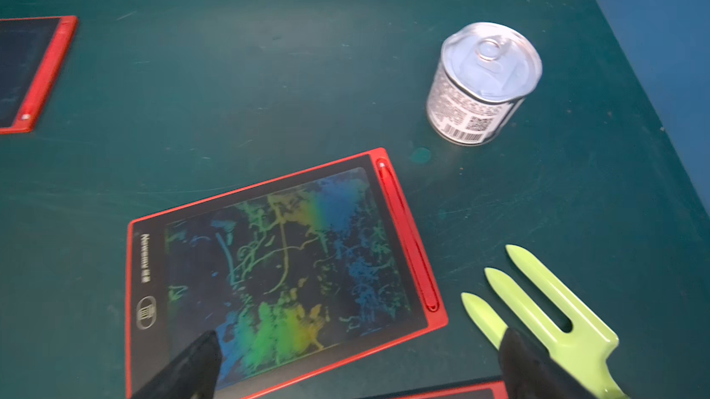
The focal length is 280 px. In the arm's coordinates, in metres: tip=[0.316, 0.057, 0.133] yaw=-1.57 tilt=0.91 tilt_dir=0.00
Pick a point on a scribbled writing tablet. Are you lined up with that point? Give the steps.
Scribbled writing tablet: at (281, 267)
Where the gripper would land if lowered straight down: (354, 341)
Error right in the image ≈ -0.060 m
Error up in the image ≈ 0.049 m
Image right, in the arm's axes = (cos(yaw), sin(yaw)) = (cos(-1.57), sin(-1.57)) = (0.001, -1.000)
Image up, in the arm's axes = (-sin(yaw), cos(yaw)) = (1.000, 0.001)
Move = error right × image right + error up × image up = -0.060 × (0.001, -1.000) + 0.049 × (1.000, 0.001) = (0.049, 0.060) m
New position = tip + move = (0.316, 0.057) + (0.049, 0.060) = (0.365, 0.117) m
Length of the move = √(0.049² + 0.060²) = 0.077 m
Lined up (within 0.02 m)? 0.077 ≥ 0.02, so no
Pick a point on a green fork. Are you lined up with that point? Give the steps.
Green fork: at (582, 355)
Where the gripper would land if lowered straight down: (354, 341)
Error right in the image ≈ 0.164 m
Error up in the image ≈ -0.007 m
Image right, in the arm's axes = (cos(yaw), sin(yaw)) = (cos(-1.57), sin(-1.57)) = (0.001, -1.000)
Image up, in the arm's axes = (-sin(yaw), cos(yaw)) = (1.000, 0.001)
Move = error right × image right + error up × image up = 0.164 × (0.001, -1.000) + (-0.007) × (1.000, 0.001) = (-0.007, -0.164) m
New position = tip + move = (0.316, 0.057) + (-0.007, -0.164) = (0.309, -0.107) m
Length of the move = √((-0.007)² + (-0.164)²) = 0.164 m
Lined up (within 0.02 m)? 0.164 ≥ 0.02, so no
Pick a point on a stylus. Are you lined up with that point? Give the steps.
Stylus: at (409, 236)
Where the gripper would land if lowered straight down: (354, 341)
Error right in the image ≈ 0.046 m
Error up in the image ≈ 0.074 m
Image right, in the arm's axes = (cos(yaw), sin(yaw)) = (cos(-1.57), sin(-1.57)) = (0.001, -1.000)
Image up, in the arm's axes = (-sin(yaw), cos(yaw)) = (1.000, 0.001)
Move = error right × image right + error up × image up = 0.046 × (0.001, -1.000) + 0.074 × (1.000, 0.001) = (0.074, -0.046) m
New position = tip + move = (0.316, 0.057) + (0.074, -0.046) = (0.390, 0.011) m
Length of the move = √(0.074² + (-0.046)²) = 0.087 m
Lined up (within 0.02 m)? 0.087 ≥ 0.02, so no
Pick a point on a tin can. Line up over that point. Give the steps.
Tin can: at (483, 83)
Where the gripper would land if lowered straight down: (354, 341)
Error right in the image ≈ 0.100 m
Error up in the image ≈ 0.172 m
Image right, in the arm's axes = (cos(yaw), sin(yaw)) = (cos(-1.57), sin(-1.57)) = (0.001, -1.000)
Image up, in the arm's axes = (-sin(yaw), cos(yaw)) = (1.000, 0.001)
Move = error right × image right + error up × image up = 0.100 × (0.001, -1.000) + 0.172 × (1.000, 0.001) = (0.172, -0.100) m
New position = tip + move = (0.316, 0.057) + (0.172, -0.100) = (0.488, -0.043) m
Length of the move = √(0.172² + (-0.100)²) = 0.199 m
Lined up before the move (within 0.02 m)? 0.199 ≥ 0.02, so no
